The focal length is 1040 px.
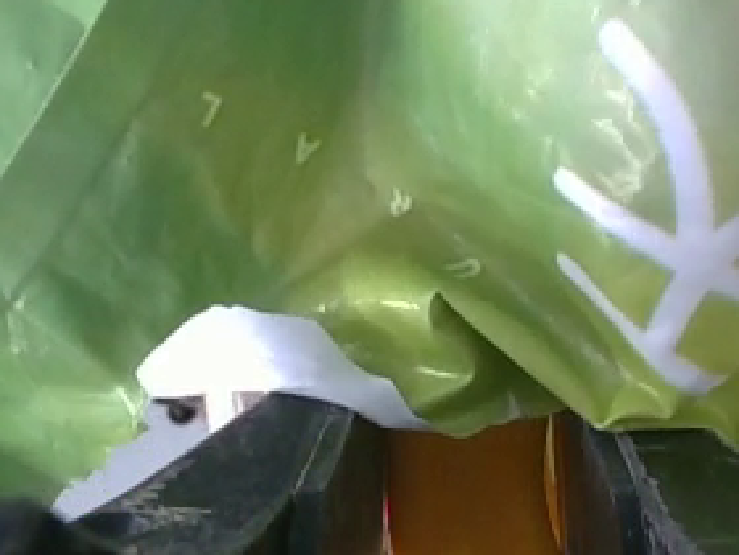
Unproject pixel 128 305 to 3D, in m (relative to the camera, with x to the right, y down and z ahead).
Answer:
(-0.028, 0.003, 0.127)

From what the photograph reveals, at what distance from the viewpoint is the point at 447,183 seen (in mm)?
104

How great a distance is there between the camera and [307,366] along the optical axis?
114 mm

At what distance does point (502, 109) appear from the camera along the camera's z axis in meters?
0.097

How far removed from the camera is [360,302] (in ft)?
0.370

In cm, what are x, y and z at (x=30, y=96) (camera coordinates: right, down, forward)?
(-3.9, -2.1, 12.2)

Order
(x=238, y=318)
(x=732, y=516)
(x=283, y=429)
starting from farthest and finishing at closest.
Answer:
(x=238, y=318) → (x=283, y=429) → (x=732, y=516)

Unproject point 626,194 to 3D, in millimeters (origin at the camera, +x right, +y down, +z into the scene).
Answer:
(23, -7, 92)

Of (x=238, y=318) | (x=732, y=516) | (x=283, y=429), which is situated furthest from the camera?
(x=238, y=318)

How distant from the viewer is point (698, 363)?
9.8 cm

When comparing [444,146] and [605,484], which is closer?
[605,484]

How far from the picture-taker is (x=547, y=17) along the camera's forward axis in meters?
0.091

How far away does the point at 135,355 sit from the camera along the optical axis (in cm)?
13.0

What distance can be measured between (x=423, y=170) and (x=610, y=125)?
0.023 metres

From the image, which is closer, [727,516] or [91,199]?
[727,516]

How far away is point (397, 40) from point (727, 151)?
36mm

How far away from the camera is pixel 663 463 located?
8.5 cm

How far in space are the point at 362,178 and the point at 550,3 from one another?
3.0 cm

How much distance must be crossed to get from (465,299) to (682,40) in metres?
0.034

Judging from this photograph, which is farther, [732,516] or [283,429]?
[283,429]

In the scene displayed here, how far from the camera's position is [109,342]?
13.0 cm

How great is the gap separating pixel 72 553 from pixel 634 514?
0.150 ft

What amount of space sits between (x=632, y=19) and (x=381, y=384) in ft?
0.154
